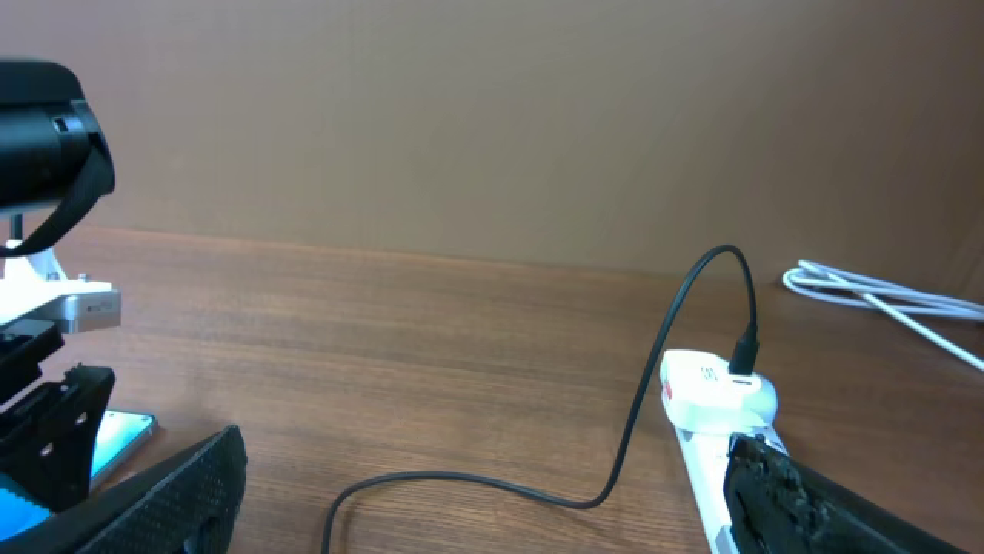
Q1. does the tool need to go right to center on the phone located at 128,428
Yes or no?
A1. No

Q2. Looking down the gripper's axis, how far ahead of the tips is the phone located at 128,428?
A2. 18.8 cm

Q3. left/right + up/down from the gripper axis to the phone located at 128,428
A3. Left 24.4 cm, down 16.2 cm

